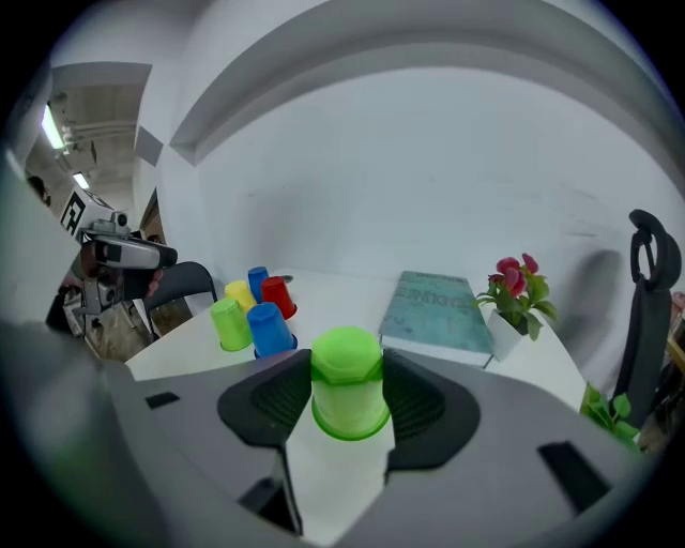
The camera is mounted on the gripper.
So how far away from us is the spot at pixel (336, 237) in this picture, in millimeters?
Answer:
472 mm.
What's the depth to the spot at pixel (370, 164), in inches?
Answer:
14.0 in.
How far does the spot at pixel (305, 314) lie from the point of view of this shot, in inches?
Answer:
13.1 in.
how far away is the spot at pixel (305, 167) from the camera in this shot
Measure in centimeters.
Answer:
42.3 cm.
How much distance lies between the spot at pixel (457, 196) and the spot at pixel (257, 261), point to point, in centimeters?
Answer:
75.5 cm.
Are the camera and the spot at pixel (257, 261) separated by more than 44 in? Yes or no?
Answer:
No.
